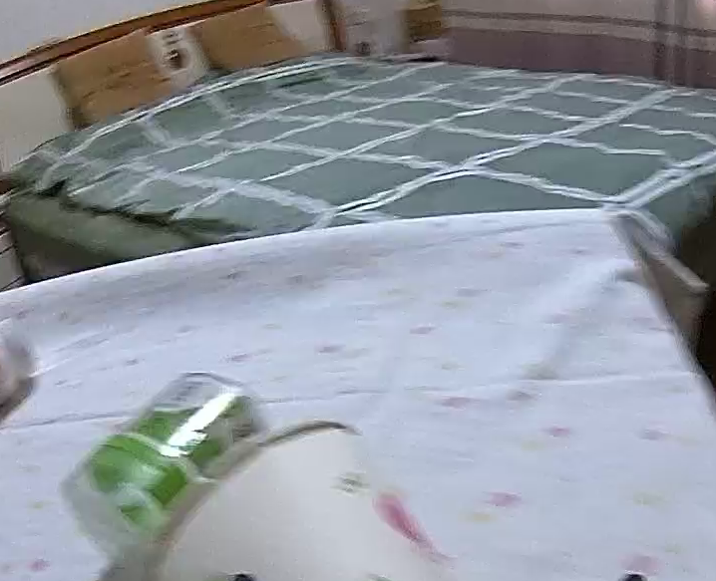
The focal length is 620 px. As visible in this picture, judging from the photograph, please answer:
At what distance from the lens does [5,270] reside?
1809 mm

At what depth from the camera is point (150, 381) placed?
0.325m

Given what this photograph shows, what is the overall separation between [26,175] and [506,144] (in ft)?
5.299

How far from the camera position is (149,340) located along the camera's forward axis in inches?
14.29

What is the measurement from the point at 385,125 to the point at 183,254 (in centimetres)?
128.8

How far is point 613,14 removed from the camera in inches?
101.90

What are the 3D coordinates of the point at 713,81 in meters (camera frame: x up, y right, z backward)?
(1.051, 1.542, -2.354)

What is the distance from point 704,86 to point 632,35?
16.43 inches

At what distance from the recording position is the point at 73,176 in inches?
68.30

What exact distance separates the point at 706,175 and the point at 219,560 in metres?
1.225

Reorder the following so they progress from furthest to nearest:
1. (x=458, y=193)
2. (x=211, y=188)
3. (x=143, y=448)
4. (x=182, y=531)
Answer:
(x=211, y=188) → (x=458, y=193) → (x=143, y=448) → (x=182, y=531)

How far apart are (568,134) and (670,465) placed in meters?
1.273

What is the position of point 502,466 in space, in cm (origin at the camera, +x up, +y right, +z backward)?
(-6.9, 5.6, -22.9)

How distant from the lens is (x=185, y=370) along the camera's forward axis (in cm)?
32.8

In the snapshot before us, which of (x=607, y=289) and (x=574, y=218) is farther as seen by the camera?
(x=574, y=218)

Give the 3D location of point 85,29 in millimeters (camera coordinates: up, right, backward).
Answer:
(1130, -1128, -2201)

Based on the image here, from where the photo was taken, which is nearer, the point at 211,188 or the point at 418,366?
the point at 418,366

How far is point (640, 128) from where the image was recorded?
1.365m

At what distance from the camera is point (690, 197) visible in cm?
100.4

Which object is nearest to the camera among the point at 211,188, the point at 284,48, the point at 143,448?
the point at 143,448

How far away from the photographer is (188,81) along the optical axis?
7.985 feet

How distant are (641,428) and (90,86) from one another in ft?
7.729
